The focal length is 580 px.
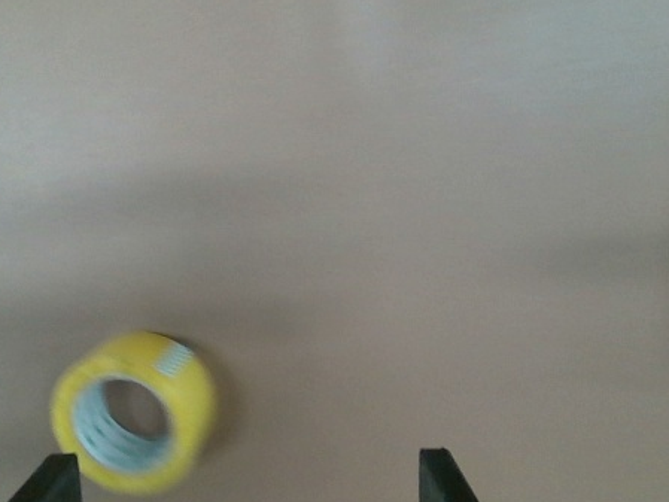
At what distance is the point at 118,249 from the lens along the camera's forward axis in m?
0.411

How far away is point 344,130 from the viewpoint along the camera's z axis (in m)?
0.389

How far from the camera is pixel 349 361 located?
42.0 centimetres

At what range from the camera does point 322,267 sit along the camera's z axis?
16.07 inches

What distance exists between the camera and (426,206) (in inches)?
15.54

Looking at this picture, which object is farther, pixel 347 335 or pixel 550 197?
pixel 347 335

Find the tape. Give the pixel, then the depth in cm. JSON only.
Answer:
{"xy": [134, 411], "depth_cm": 41.6}

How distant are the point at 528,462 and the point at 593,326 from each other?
11.0 centimetres

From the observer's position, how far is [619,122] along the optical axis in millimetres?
375

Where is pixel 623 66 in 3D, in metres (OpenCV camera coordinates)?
(0.178, -0.115, 0.369)

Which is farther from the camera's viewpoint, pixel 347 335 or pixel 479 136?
pixel 347 335

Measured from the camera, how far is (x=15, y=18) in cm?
38.2

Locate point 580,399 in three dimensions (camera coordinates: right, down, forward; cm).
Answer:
(17.0, 10.4, 41.2)

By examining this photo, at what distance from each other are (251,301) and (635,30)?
0.303 metres

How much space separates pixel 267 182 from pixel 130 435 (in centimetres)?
21.2

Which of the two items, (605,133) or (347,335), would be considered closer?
(605,133)

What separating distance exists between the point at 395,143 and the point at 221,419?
0.241m

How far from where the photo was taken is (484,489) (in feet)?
1.413
